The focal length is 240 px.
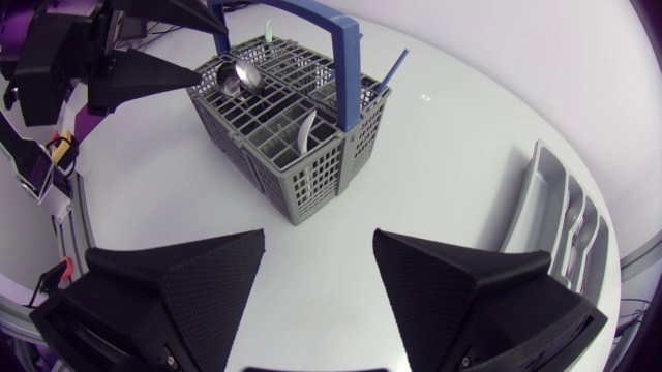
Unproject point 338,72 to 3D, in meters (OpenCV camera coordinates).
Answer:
(0.012, -0.069, 0.150)

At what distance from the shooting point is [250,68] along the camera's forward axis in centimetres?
19.8

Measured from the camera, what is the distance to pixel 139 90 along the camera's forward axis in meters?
0.13

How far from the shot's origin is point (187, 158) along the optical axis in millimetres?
327

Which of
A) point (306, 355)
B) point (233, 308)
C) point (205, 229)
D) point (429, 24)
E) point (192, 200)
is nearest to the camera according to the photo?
point (233, 308)

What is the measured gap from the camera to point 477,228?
0.856 ft

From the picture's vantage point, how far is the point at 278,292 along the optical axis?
0.23 m

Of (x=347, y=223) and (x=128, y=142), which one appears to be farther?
(x=128, y=142)

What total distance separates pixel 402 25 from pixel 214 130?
61.7cm

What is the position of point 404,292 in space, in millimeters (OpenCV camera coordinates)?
(32, 45, 78)

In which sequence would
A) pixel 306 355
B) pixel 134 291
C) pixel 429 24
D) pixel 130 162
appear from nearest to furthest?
pixel 134 291
pixel 306 355
pixel 130 162
pixel 429 24

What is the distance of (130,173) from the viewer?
31.3 centimetres

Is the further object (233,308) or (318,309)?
(318,309)

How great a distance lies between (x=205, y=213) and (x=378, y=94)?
251 mm

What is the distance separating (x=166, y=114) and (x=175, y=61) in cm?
25.9

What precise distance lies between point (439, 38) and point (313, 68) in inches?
20.05

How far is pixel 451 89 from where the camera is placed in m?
0.42

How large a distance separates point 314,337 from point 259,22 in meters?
0.81

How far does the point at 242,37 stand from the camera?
1.842ft

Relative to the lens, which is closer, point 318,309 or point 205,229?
point 318,309

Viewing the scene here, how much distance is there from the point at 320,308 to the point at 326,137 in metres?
0.17

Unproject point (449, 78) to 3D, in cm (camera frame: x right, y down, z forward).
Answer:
(29.3, -22.1, 45.0)

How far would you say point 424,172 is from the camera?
31.1 centimetres
